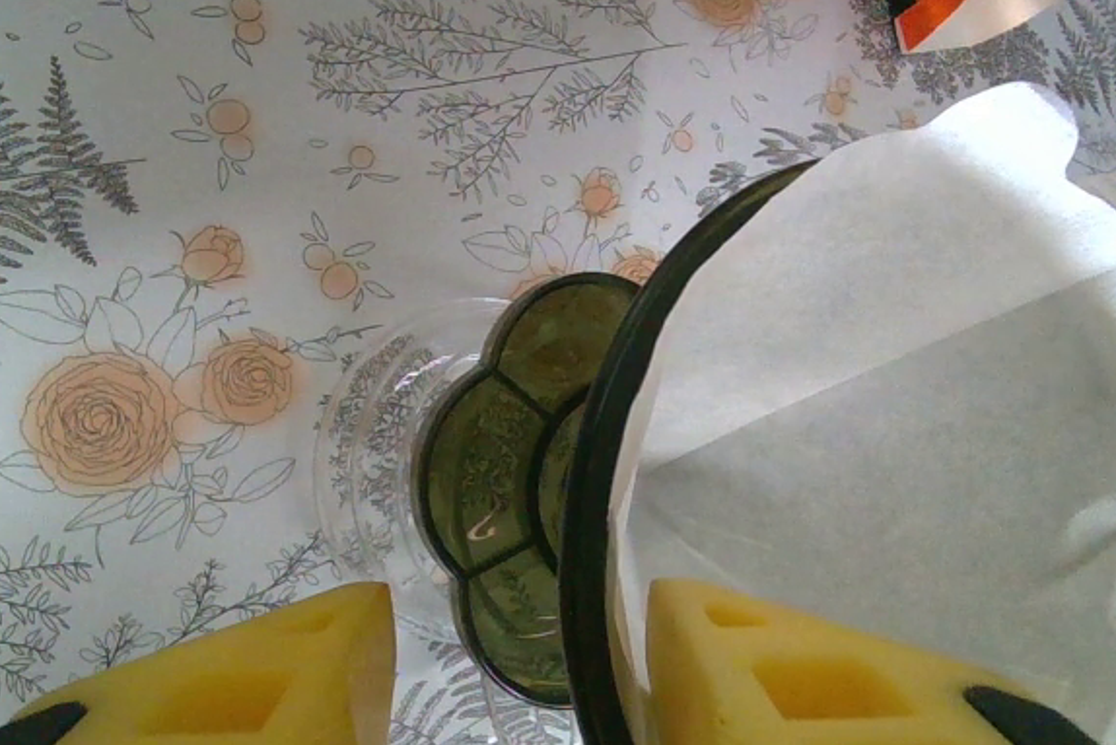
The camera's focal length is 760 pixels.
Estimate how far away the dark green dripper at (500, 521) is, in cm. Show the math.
True span ≈ 7.8 cm
Endpoints: (477, 666), (540, 284)
Span in the image = √((540 - 477)² + (666 - 284)²) = 387 px
Distance from the camera = focal length · true span / span in the image = 760 · 7.8 / 387 = 15.3 cm
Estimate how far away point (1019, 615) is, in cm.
11.9
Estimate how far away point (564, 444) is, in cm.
15.9
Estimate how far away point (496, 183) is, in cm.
27.1
